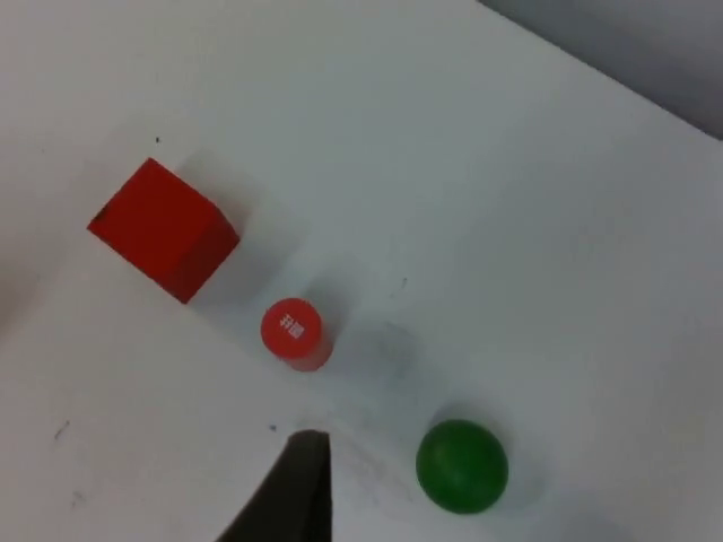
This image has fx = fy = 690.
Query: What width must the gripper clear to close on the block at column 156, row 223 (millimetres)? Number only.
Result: 64
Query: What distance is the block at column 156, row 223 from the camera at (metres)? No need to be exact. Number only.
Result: 0.34
